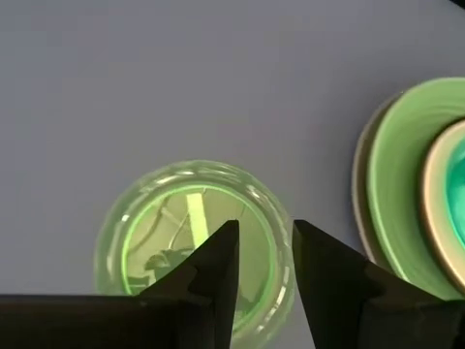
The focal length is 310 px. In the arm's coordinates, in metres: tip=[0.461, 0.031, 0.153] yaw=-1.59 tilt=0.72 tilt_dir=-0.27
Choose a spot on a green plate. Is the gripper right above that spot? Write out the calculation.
Green plate: at (447, 100)
Going straight down, the gripper lands at: (209, 264)
Offset right in the image ≈ 0.227 m
Offset up in the image ≈ 0.155 m
Image right, in the arm's axes = (cos(yaw), sin(yaw)) = (cos(-1.59), sin(-1.59)) = (-0.019, -1.000)
Image up, in the arm's axes = (-sin(yaw), cos(yaw)) = (1.000, -0.019)
Move = offset right × image right + offset up × image up = 0.227 × (-0.019, -1.000) + 0.155 × (1.000, -0.019) = (0.151, -0.230) m
New position = tip + move = (0.461, 0.031) + (0.151, -0.230) = (0.612, -0.199) m
Distance to move = √(0.151² + (-0.230)²) = 0.275 m
Lined up (within 0.02 m)? 0.275 ≥ 0.02, so no
